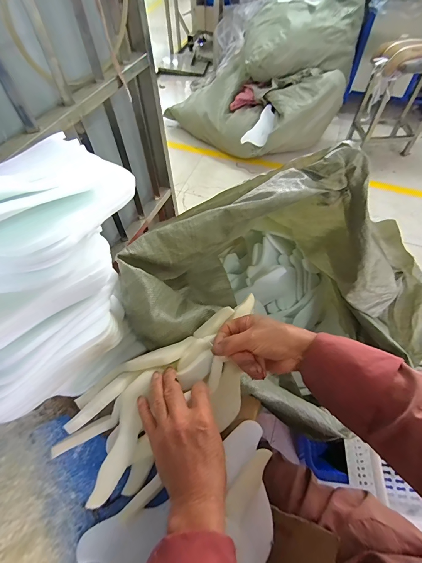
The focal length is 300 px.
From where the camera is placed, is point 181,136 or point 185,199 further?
point 181,136

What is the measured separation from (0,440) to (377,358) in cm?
51.1

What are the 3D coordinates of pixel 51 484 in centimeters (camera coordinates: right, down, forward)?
(-20.8, 26.6, 39.4)

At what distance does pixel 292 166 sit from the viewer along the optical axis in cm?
55.4

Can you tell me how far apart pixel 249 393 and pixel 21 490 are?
32.6 centimetres

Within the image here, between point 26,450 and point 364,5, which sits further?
point 364,5

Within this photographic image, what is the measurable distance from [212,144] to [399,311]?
1.526 m

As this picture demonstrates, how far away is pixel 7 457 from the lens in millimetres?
411

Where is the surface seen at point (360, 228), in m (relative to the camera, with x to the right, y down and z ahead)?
(0.265, -0.094, 0.530)

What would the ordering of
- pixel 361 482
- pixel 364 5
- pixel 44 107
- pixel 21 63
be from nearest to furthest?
pixel 21 63
pixel 44 107
pixel 361 482
pixel 364 5

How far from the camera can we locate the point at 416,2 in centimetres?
153.0

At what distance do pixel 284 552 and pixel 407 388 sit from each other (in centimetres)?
26.9

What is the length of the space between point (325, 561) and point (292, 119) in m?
1.622

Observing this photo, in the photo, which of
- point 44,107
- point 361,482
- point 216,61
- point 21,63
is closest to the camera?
point 21,63

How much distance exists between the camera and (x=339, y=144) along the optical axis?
1.638 ft

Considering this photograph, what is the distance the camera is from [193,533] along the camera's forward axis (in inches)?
10.83

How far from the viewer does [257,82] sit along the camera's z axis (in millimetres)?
1761

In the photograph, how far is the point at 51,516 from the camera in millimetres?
375

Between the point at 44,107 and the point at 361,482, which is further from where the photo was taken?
the point at 361,482

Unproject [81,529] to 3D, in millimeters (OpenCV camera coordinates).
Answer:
(-158, 303, 367)

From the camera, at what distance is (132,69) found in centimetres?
72.7

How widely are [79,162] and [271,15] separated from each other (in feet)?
5.551

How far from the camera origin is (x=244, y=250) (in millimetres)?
1001
